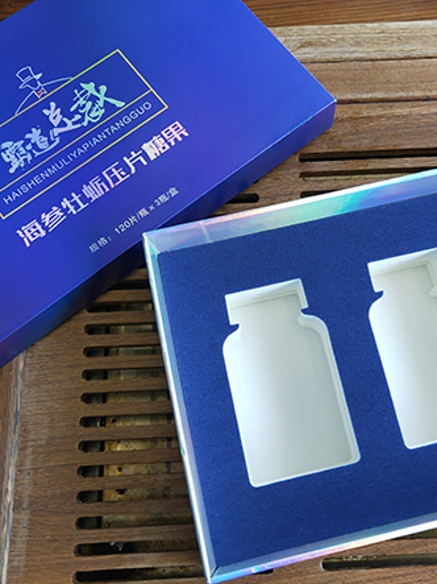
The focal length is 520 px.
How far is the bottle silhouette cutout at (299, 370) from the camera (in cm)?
29.6
